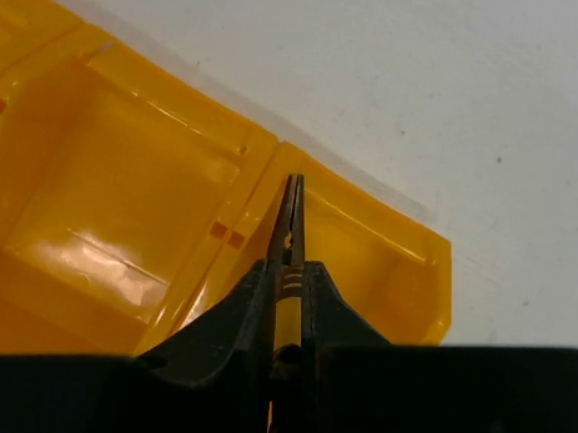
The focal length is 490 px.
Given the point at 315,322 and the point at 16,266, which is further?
the point at 16,266

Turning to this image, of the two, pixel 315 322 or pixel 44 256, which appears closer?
pixel 315 322

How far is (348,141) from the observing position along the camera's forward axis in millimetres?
306

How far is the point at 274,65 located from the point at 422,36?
9.6cm

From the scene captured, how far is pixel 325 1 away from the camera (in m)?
0.30

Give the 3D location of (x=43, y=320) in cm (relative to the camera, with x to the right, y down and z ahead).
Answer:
(-14.7, 6.2, 29.6)

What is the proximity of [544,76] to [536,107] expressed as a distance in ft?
0.07

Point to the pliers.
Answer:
[293, 216]

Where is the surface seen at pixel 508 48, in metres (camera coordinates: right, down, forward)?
(0.142, -0.109, 0.308)

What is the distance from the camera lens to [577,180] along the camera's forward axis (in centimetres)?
31.9

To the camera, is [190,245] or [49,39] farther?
[190,245]

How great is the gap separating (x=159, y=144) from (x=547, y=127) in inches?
9.83

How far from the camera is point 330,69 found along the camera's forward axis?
0.989 feet

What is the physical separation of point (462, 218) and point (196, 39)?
0.20 metres

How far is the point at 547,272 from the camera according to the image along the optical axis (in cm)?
32.4

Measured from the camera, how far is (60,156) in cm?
28.8

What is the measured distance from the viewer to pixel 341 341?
0.277ft

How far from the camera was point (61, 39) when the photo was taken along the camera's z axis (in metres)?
0.24
